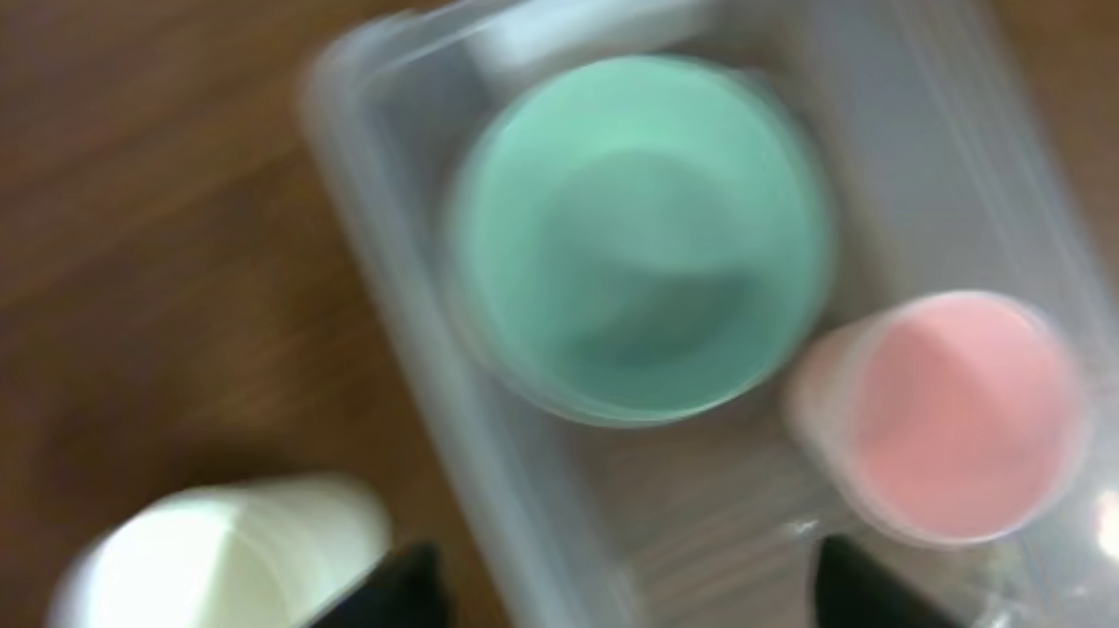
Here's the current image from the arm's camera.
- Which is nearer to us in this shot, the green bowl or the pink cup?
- the pink cup
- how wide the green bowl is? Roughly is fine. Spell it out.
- one hundred twenty-six millimetres
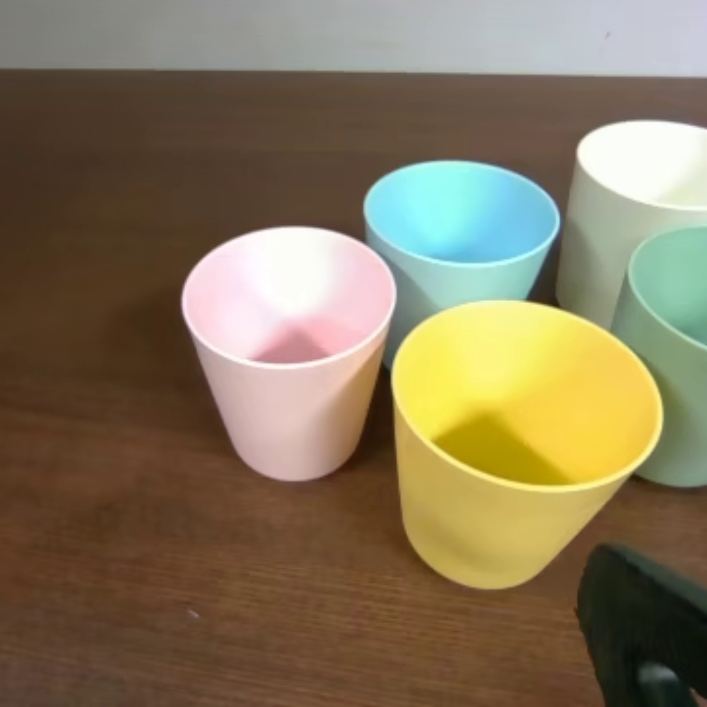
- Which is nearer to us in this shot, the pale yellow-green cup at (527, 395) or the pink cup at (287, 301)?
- the pale yellow-green cup
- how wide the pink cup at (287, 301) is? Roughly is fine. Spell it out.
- sixty-nine millimetres
